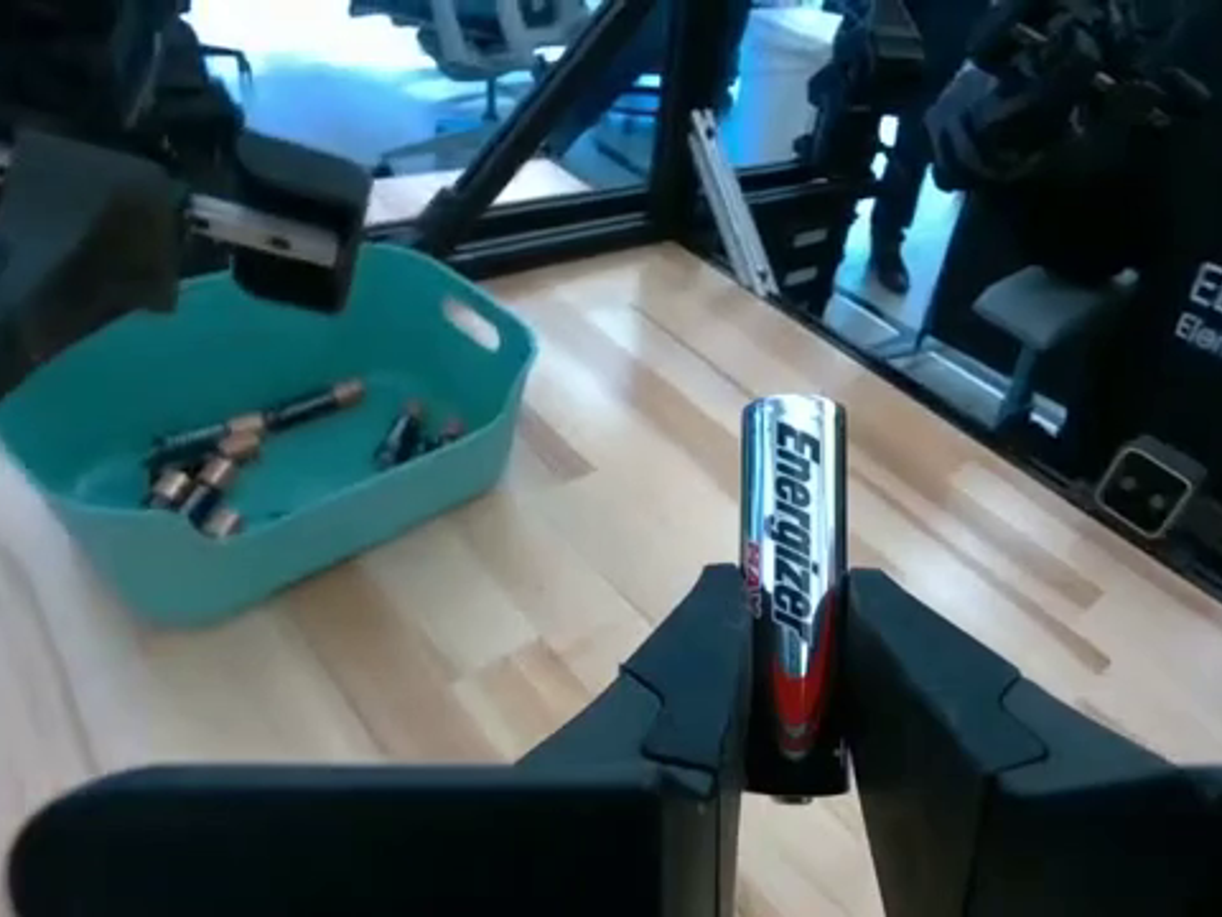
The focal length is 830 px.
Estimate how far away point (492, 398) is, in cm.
44.1
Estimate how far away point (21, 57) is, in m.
0.197
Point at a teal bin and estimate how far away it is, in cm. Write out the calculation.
Position in the image: (176, 370)
Edge pixels: (61, 521), (498, 307)
Size in pixels = √((498 − 61)² + (521 − 307)²) = 487 px
Real size ≈ 20.8 cm
Depth = focal length × real size ÷ size in pixels = 830 × 20.8 ÷ 487 = 35.4 cm
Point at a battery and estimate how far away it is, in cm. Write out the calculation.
Position in the image: (795, 429)
Edge pixels: (793, 396), (793, 801)
Size in pixels = 801 − 396 = 405 px
Real size ≈ 4.8 cm
Depth = focal length × real size ÷ size in pixels = 830 × 4.8 ÷ 405 = 9.8 cm
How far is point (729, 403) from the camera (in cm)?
54.8
